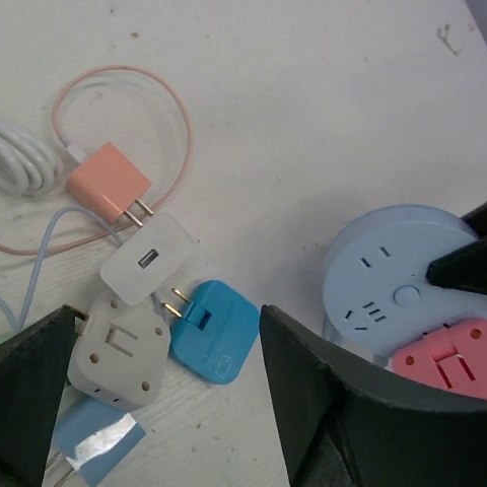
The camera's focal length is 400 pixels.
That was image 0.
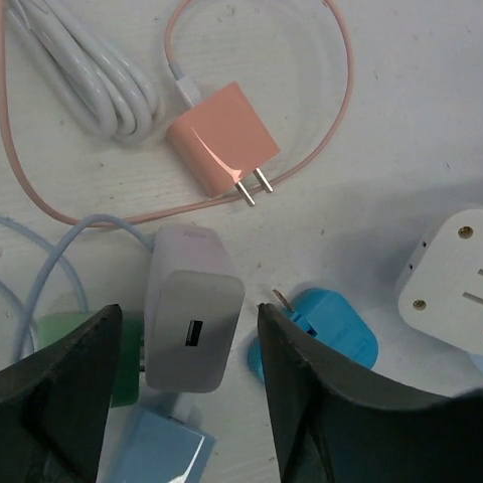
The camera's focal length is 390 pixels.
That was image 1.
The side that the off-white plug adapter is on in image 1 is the right.
